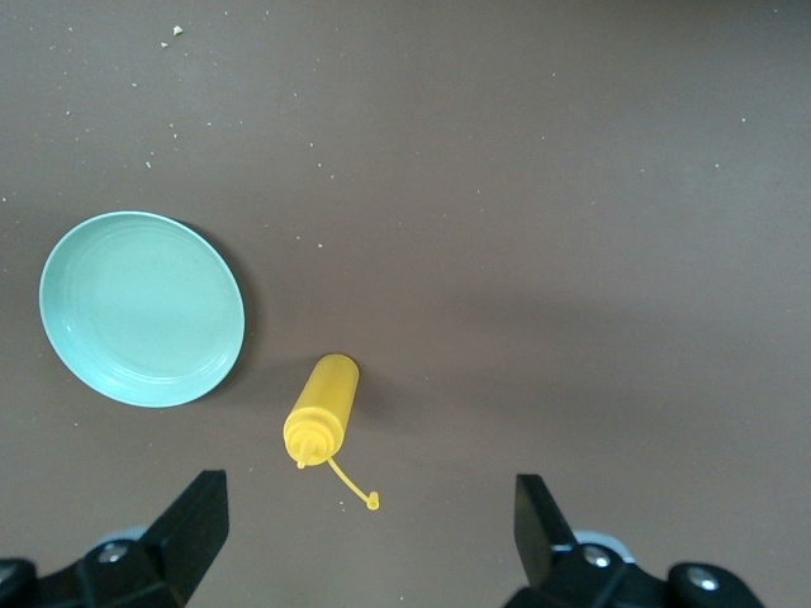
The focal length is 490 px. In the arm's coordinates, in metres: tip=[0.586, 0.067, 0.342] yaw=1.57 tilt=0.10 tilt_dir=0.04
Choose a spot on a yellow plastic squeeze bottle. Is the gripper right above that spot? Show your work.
Yellow plastic squeeze bottle: pixel (317, 421)
Spot straight below the gripper: (393, 292)
Gap right in the picture ≈ -0.057 m
Gap up in the picture ≈ -0.073 m
Picture right, in the arm's axes = (cos(yaw), sin(yaw)) = (cos(1.57), sin(1.57)) = (0.001, 1.000)
Picture up, in the arm's axes = (-sin(yaw), cos(yaw)) = (-1.000, 0.001)
Move = gap right × picture right + gap up × picture up = -0.057 × (0.001, 1.000) + (-0.073) × (-1.000, 0.001) = (0.073, -0.057) m
New position = tip + move = (0.586, 0.067) + (0.073, -0.057) = (0.659, 0.010) m
Distance to move = √(0.073² + (-0.057)²) = 0.093 m
Lined up (within 0.02 m)? 0.093 ≥ 0.02, so no
